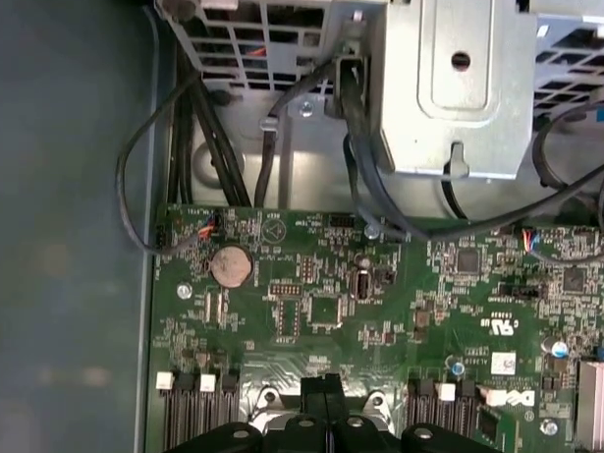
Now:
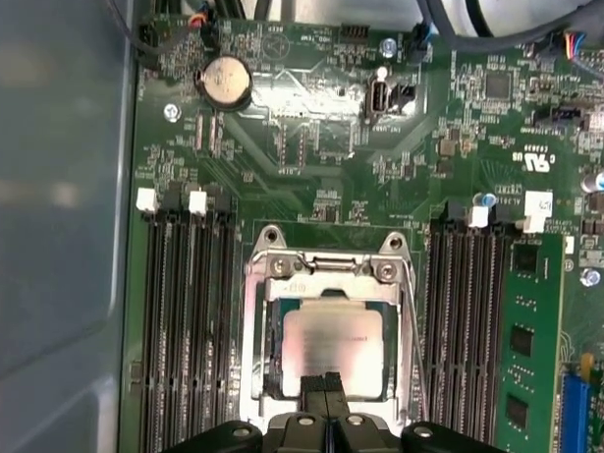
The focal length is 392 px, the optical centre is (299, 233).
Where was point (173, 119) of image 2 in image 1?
[185, 297]
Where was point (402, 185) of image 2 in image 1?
[383, 350]
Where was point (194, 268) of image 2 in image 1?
[204, 425]
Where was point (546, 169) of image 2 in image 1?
[510, 333]
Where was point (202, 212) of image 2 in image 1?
[211, 389]
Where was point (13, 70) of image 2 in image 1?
[64, 354]
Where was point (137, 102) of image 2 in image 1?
[154, 281]
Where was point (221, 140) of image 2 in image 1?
[226, 313]
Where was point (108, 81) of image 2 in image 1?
[131, 283]
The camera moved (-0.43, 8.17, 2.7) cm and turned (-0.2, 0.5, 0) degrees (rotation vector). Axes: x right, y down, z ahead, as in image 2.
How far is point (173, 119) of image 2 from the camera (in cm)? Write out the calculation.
Same point in image 1: (185, 297)
Lens distortion: small
Corrected for the turn = (185, 297) rotated by (0.2, -0.5, 0) degrees = (181, 296)
Disparity in y = 296 − 119 = 177 px
Pixels from centre = 296 − 233 = 63 px
Depth = (focal length × move down − pixels from centre × move ahead) / disparity = (392 × 8.17 − 63 × 2.7) / 177 = (3202.64 − 170.1) / 177 = 3032.54 / 177 = 17.1 cm
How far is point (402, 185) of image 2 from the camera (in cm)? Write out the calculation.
Same point in image 1: (383, 350)
Lens distortion: small
Corrected for the turn = (383, 350) rotated by (0.2, -0.5, 0) degrees = (379, 348)
Disparity in y = 348 − 185 = 163 px
Pixels from centre = 348 − 233 = 115 px
Depth = (focal length × move down − pixels from centre × move ahead) / disparity = (392 × 8.17 − 115 × 2.7) / 163 = (3202.64 − 310.5) / 163 = 2892.14 / 163 = 17.7 cm
